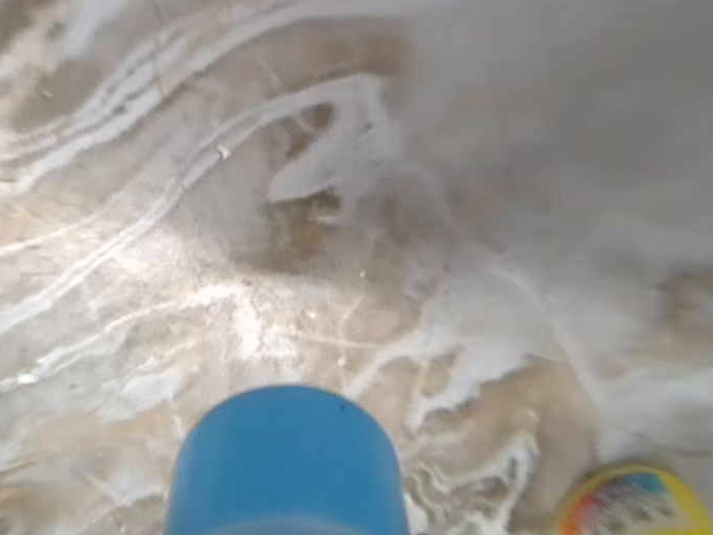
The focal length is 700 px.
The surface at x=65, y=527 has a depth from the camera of 166 millimetres.
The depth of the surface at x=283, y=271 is 146 millimetres.
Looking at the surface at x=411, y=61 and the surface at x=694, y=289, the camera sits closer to the surface at x=411, y=61.
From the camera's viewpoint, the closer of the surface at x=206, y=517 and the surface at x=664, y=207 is the surface at x=206, y=517.
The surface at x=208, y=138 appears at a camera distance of 134 millimetres.
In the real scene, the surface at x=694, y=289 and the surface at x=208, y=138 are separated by 106 millimetres, point to point.
